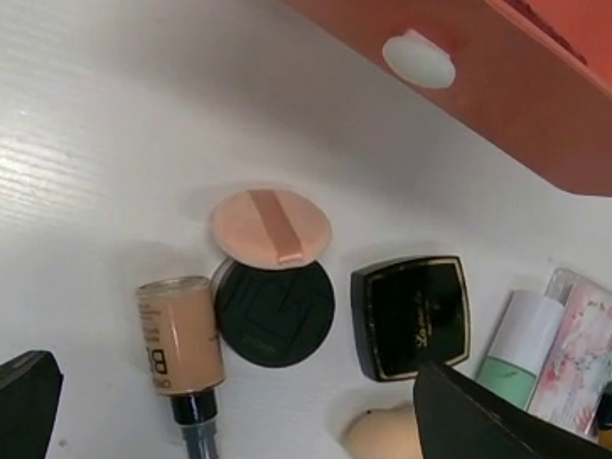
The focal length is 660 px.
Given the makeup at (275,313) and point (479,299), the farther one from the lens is point (479,299).
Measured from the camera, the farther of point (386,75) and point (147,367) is point (386,75).
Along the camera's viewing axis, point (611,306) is 43.5cm out.
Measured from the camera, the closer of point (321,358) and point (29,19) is point (29,19).
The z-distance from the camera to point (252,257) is 30.9cm.
